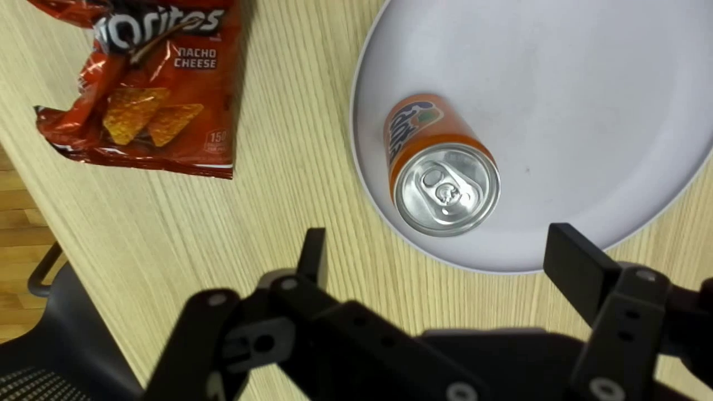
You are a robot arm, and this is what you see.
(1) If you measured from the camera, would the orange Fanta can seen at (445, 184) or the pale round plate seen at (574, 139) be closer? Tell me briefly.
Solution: The orange Fanta can sits closer.
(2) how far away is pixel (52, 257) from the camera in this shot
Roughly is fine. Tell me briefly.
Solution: The depth is 84cm.
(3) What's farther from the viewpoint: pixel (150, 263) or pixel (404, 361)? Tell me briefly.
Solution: Pixel (150, 263), it's more distant.
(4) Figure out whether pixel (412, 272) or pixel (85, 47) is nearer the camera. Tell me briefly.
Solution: Pixel (85, 47) sits closer.
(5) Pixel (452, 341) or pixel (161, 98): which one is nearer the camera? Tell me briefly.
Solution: Pixel (452, 341) is closest.
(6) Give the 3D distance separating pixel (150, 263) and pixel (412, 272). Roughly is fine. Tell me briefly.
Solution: About 23cm apart.
